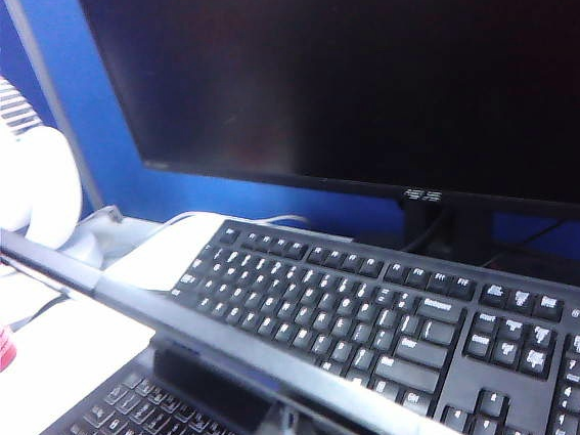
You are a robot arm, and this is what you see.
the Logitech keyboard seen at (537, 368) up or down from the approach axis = down
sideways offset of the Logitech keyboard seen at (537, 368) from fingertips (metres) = 0.15 to the right
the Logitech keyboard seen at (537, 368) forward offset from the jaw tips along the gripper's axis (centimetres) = 16
